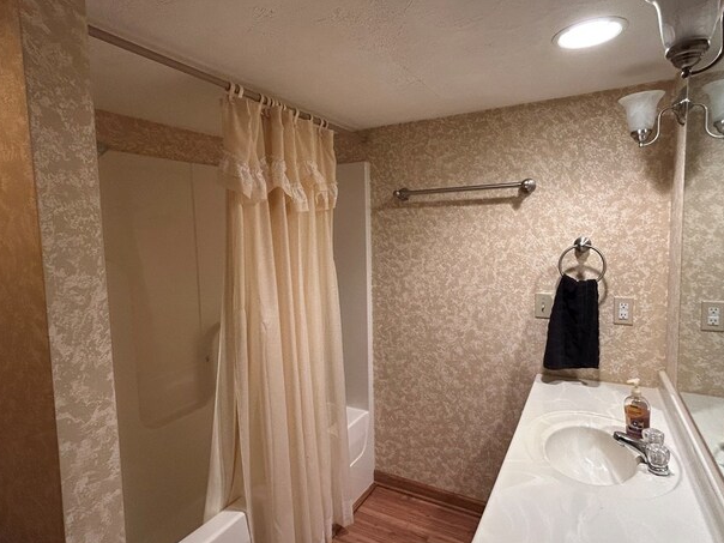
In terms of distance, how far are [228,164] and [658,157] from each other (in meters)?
1.71

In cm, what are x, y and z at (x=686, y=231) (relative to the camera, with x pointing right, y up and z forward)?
(109, 13, 131)

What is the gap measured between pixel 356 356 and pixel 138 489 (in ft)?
4.24

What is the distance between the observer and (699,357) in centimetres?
115

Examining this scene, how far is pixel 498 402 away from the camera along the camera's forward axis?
6.69ft

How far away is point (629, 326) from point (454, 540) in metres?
1.35

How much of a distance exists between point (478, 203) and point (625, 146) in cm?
65

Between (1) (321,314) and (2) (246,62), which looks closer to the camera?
(2) (246,62)

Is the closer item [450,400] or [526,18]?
[526,18]

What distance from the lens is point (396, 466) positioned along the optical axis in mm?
2402

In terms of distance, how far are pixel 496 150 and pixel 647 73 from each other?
0.64m

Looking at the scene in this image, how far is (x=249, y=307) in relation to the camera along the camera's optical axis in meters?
1.50

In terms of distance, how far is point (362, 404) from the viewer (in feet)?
7.98

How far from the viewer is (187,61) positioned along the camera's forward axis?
1.32 meters

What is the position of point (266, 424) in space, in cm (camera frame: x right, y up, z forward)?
(-36, -58, 151)

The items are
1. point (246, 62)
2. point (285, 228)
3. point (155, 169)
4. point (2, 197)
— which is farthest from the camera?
point (155, 169)

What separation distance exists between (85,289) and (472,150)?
1729mm

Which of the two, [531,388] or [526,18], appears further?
[531,388]

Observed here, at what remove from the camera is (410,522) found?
2.15m

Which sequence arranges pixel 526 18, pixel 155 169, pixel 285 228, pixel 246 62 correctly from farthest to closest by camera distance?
pixel 155 169 → pixel 285 228 → pixel 246 62 → pixel 526 18

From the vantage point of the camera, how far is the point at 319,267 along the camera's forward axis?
187cm

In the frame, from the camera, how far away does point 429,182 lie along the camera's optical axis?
6.94ft

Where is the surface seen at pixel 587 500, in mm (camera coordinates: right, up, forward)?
(580, -587, 1013)
